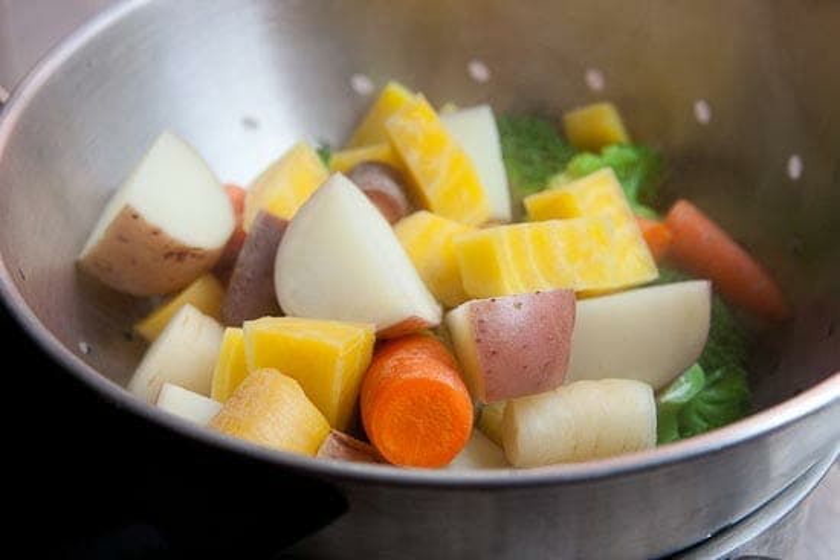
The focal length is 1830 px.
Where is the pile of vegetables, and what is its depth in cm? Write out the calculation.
Location: (439, 290)
Opposite edges: (78, 260), (787, 308)
Size in pixels = sqrt((787 - 78)^2 + (308 - 260)^2) = 711 px
Actual size: about 19.5 cm
Distance = focal length * actual size / size in pixels = 1830 * 19.5 / 711 = 50.2 cm
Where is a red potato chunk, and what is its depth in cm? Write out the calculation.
Location: (513, 342)
Opposite edges: (460, 360), (573, 321)
Size in pixels = sqrt((573 - 460)^2 + (360 - 321)^2) = 120 px
Actual size: about 3.0 cm
Distance = focal length * actual size / size in pixels = 1830 * 3.0 / 120 = 45.8 cm
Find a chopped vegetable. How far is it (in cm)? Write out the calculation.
Location: (549, 258)
Opposite edges: (458, 260), (651, 258)
Size in pixels = sqrt((651 - 458)^2 + (260 - 258)^2) = 193 px
Actual size: about 5.2 cm
Distance = focal length * actual size / size in pixels = 1830 * 5.2 / 193 = 49.3 cm
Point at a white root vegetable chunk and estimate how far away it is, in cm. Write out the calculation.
Location: (350, 266)
Opposite edges: (295, 217), (422, 328)
Size in pixels = sqrt((422 - 295)^2 + (328 - 217)^2) = 169 px
Actual size: about 4.5 cm
Distance = focal length * actual size / size in pixels = 1830 * 4.5 / 169 = 48.7 cm
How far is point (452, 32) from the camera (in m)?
0.592
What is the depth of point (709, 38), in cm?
57.4
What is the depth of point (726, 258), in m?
0.566
